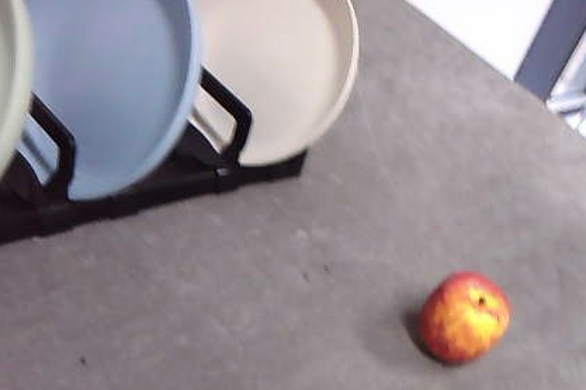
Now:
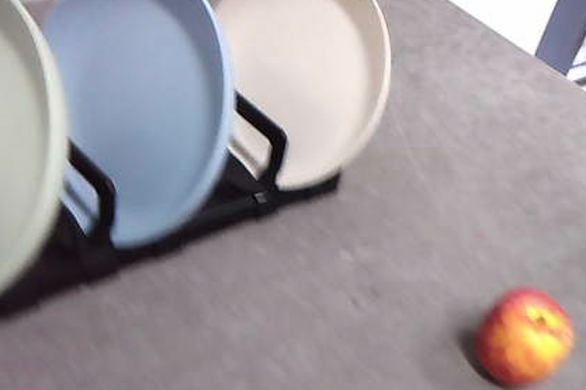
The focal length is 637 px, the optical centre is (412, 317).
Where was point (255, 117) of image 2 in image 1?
[223, 95]
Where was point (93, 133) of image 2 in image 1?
[60, 93]
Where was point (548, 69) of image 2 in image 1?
[519, 88]
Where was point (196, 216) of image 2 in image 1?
[153, 178]
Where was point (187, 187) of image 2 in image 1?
[145, 146]
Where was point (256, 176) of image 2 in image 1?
[219, 151]
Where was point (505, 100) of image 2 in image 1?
[472, 110]
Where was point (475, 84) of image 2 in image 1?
[445, 94]
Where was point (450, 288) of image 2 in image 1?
[400, 271]
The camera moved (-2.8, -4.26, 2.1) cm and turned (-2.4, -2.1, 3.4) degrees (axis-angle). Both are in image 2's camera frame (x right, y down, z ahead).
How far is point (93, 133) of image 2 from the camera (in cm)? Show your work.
Match in image 1: (60, 93)
Lens distortion: small
Corrected for the turn = (60, 93) rotated by (2.4, 2.1, -3.4) degrees = (72, 88)
Parallax in y = 88 − 133 = -45 px
Pixels from centre = 88 − 317 = -229 px
Depth = (focal length × move down − pixels from centre × move ahead) ÷ parallax = (637 × (-4.26) − (-229) × 2.1) ÷ (-45) = (-2713.62 − (-480.9)) ÷ (-45) = -2232.72 ÷ (-45) = 49.6 cm
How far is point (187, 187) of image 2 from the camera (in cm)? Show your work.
Match in image 1: (145, 146)
Lens distortion: small
Corrected for the turn = (145, 146) rotated by (2.4, 2.1, -3.4) degrees = (159, 135)
Parallax in y = 135 − 187 = -52 px
Pixels from centre = 135 − 317 = -182 px
Depth = (focal length × move down − pixels from centre × move ahead) ÷ parallax = (637 × (-4.26) − (-182) × 2.1) ÷ (-52) = (-2713.62 − (-382.2)) ÷ (-52) = -2331.42 ÷ (-52) = 44.8 cm
